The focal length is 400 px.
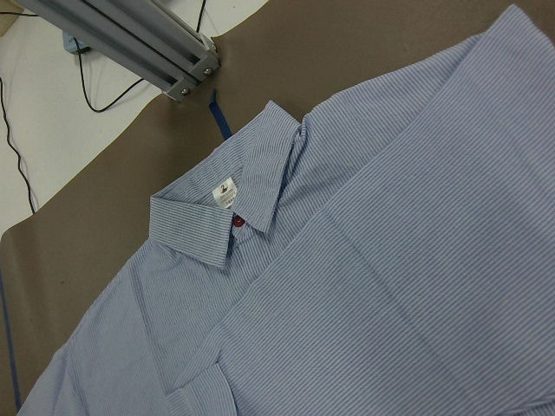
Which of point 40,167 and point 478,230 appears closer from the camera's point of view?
point 478,230

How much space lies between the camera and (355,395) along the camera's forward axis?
289 mm

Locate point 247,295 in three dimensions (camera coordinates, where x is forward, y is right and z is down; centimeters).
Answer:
(35.0, -2.7, 7.8)

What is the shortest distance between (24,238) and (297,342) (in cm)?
42.3

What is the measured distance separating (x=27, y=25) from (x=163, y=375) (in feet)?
2.792

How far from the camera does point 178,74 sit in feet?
1.306

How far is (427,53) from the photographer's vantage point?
31.6 cm

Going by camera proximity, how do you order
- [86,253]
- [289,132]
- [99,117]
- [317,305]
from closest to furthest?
[317,305] < [289,132] < [86,253] < [99,117]

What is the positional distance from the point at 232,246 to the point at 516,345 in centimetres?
23.0

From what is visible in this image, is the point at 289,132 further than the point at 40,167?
No

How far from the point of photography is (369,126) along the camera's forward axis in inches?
12.77

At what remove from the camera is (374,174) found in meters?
0.315

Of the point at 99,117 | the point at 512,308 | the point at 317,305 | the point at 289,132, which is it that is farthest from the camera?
the point at 99,117

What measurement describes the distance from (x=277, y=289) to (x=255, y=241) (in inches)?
1.86

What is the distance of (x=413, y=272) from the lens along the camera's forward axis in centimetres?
28.7

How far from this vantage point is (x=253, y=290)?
1.135 ft

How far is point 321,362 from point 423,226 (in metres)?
0.128

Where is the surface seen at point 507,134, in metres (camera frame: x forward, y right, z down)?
(0.275, 0.157, -0.049)

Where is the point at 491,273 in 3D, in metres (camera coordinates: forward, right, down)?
(0.263, 0.139, 0.044)

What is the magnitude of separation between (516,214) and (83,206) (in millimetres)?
454

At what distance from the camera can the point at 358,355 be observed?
0.294 meters

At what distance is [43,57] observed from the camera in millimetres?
803

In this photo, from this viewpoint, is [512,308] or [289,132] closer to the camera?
[512,308]
